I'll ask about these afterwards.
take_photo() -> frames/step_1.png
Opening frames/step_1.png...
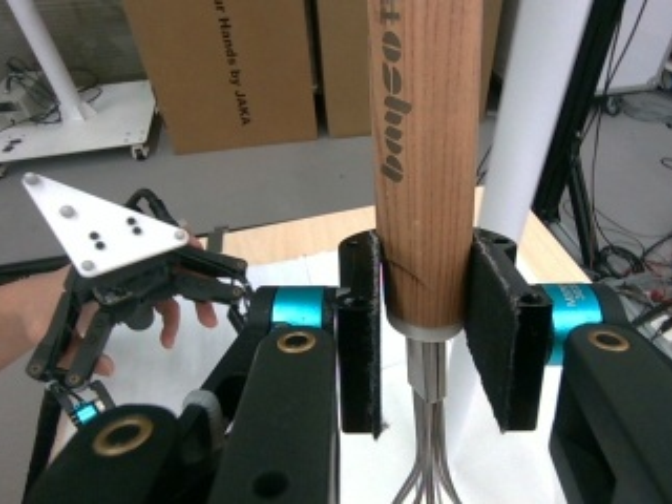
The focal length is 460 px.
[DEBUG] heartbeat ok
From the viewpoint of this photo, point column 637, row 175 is 1.8 m away.
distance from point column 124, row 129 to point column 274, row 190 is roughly 0.8 m
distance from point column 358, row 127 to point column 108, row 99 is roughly 1.3 m
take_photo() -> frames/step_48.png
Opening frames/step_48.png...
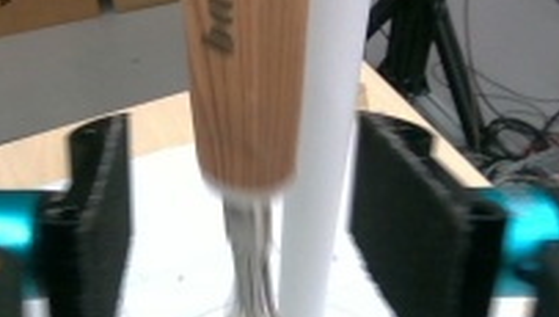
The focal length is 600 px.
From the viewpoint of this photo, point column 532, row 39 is 2.0 m away.
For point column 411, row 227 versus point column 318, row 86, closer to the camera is point column 411, row 227.
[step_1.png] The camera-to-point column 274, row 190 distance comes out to 1.9 m.
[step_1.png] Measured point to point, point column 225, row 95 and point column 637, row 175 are 1.8 m apart.
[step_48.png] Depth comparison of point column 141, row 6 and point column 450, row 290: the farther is point column 141, row 6.
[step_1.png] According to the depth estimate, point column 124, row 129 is 2.2 m from the camera.
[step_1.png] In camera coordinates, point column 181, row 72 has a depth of 1.9 m.
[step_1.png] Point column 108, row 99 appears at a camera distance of 2.4 m.
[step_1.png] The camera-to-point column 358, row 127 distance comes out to 2.2 m.
